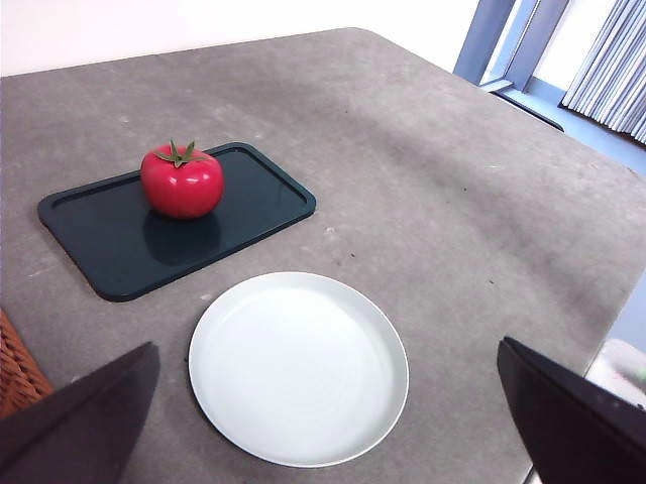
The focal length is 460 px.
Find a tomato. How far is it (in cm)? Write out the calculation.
Pixel: (182, 182)
Edge pixels: (140, 179), (223, 179)
Size in pixels = 223 − 140 = 83 px
Real size ≈ 8.2 cm
Distance from the camera = focal length × real size ÷ size in pixels = 460 × 8.2 ÷ 83 = 45.4 cm
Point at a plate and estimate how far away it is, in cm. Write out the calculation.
Pixel: (298, 368)
Edge pixels: (188, 369), (408, 369)
Size in pixels = 408 − 188 = 220 px
Real size ≈ 18.6 cm
Distance from the camera = focal length × real size ÷ size in pixels = 460 × 18.6 ÷ 220 = 38.9 cm
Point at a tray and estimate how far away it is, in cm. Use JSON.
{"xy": [242, 217], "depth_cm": 52.8}
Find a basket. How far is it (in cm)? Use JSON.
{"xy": [15, 368], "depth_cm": 28.5}
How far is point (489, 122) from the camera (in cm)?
89.0
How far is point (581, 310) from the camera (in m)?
0.539
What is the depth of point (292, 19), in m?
0.989
